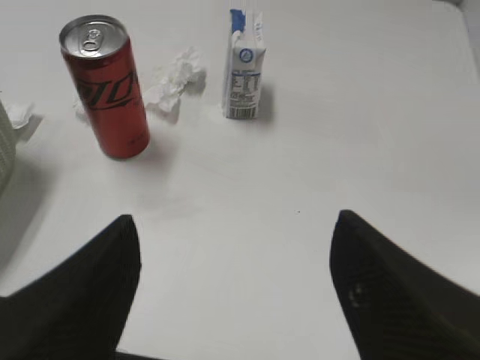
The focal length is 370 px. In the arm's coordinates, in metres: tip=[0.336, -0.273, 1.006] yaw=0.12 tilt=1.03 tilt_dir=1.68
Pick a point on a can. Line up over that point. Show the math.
Can: pixel (95, 45)
Spot straight below the gripper: (228, 349)
Offset right in the picture ≈ -0.107 m
Offset up in the picture ≈ 0.198 m
Picture right, in the arm's axes = (cos(yaw), sin(yaw)) = (cos(0.12), sin(0.12)) = (0.993, 0.120)
Picture up, in the arm's axes = (-sin(yaw), cos(yaw)) = (-0.120, 0.993)
Move = offset right × picture right + offset up × picture up = -0.107 × (0.993, 0.120) + 0.198 × (-0.120, 0.993) = (-0.130, 0.184) m
New position = tip + move = (0.336, -0.273) + (-0.130, 0.184) = (0.206, -0.089) m
Length of the move = √((-0.130)² + 0.184²) = 0.225 m
Lined up to begin with (within 0.02 m)? 0.225 ≥ 0.02, so no
